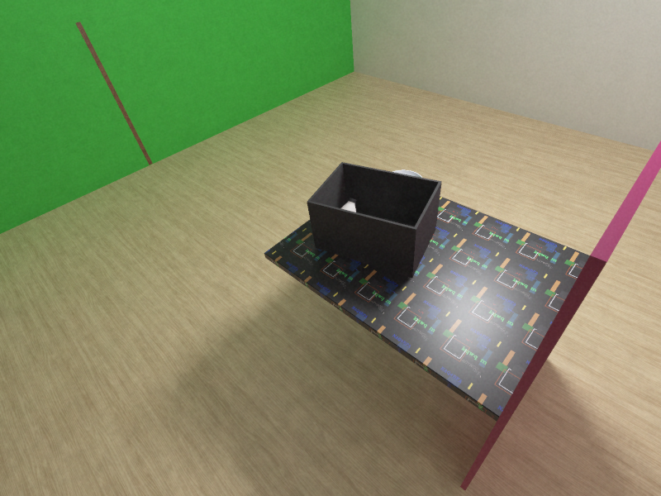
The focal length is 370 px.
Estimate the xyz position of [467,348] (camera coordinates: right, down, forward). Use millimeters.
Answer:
(385, 283, 1029)

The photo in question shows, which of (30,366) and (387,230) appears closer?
(387,230)

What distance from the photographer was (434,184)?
4.082 ft

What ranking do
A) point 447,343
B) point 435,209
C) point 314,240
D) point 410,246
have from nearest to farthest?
point 447,343 < point 410,246 < point 435,209 < point 314,240

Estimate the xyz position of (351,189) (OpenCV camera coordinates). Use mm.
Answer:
(83, -230, 1443)

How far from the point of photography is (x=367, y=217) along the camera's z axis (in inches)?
44.89

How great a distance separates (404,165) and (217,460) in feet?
7.483

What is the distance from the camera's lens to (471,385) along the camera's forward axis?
954 millimetres

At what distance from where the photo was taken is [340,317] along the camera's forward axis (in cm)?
190.7

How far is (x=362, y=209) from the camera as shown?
1.487 metres

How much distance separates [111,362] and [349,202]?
1.501m

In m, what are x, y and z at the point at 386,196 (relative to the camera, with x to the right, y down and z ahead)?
(0.211, -0.195, 1.380)

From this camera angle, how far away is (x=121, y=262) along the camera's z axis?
7.860ft

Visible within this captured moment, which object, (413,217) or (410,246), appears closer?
(410,246)

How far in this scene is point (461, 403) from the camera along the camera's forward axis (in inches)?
60.58

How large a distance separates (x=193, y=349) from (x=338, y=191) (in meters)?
1.131

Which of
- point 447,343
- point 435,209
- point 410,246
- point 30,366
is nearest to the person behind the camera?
point 447,343

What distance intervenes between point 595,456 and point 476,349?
82.0 centimetres

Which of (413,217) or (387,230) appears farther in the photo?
(413,217)

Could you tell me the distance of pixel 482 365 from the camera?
98.9 centimetres

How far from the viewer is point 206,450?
151.3 centimetres

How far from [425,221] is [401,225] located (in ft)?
0.398

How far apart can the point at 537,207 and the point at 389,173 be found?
1530 mm
